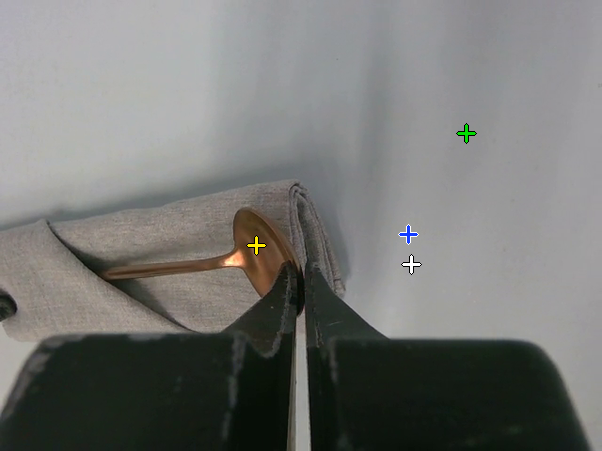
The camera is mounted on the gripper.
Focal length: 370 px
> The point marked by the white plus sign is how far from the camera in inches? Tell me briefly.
Estimated at 8 in.
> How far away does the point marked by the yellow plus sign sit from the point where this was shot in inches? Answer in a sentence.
I'd say 7 in.
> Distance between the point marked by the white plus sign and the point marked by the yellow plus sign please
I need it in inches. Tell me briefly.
About 4 in.
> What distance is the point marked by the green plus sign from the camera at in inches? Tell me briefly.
7 in, roughly.
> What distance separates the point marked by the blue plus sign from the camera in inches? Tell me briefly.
8 in or so.
